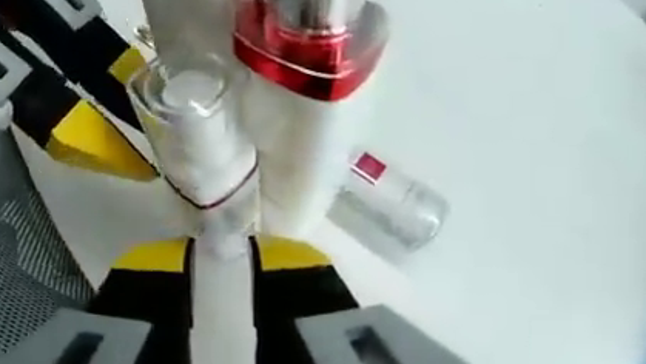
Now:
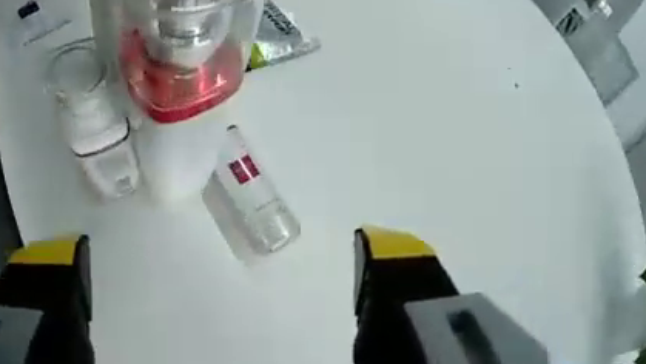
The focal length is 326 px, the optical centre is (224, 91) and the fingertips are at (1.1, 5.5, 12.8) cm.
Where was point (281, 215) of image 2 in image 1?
[423, 200]
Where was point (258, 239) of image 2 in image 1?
[409, 233]
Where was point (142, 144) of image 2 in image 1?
[283, 159]
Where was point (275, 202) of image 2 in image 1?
[414, 189]
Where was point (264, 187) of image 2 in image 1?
[397, 179]
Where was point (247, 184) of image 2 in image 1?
[379, 180]
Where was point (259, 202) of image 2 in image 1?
[399, 193]
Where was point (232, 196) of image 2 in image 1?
[365, 201]
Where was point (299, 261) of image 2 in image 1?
[452, 244]
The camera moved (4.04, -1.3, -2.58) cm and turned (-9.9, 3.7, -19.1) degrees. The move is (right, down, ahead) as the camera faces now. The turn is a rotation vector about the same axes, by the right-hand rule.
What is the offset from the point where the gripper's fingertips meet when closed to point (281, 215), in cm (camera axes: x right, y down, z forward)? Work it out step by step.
Same point in image 1: (423, 200)
Lens distortion: too large to triangulate
Depth ≈ 18.1 cm
Right of the camera ≈ 3.4 cm
Down from the camera ≈ 7.3 cm
Offset = (right, down, depth) - fingertips = (3.4, 7.3, 18.1) - (1.1, 5.5, 12.8) = (2.3, 1.8, 5.3) cm
Between the fingers? no
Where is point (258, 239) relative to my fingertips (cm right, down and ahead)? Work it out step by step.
Same point in image 1: (409, 233)
Lens distortion: too large to triangulate
Depth ≈ 17.7 cm
Right of the camera ≈ 2.0 cm
Down from the camera ≈ 8.7 cm
Offset = (right, down, depth) - fingertips = (2.0, 8.7, 17.7) - (1.1, 5.5, 12.8) = (0.9, 3.2, 4.9) cm
Between the fingers? no
